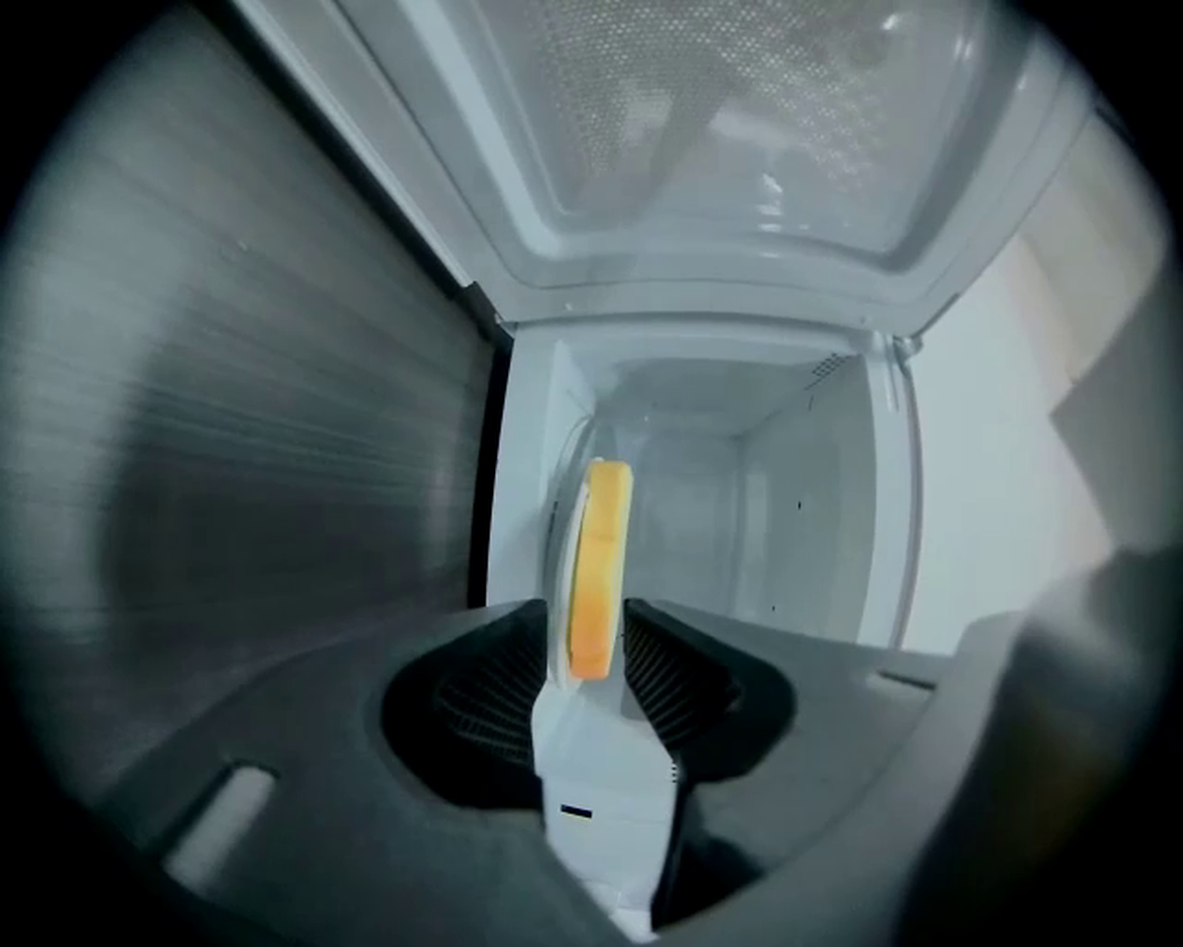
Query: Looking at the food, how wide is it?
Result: 2.3 cm
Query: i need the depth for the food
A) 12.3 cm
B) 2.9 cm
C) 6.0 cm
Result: A
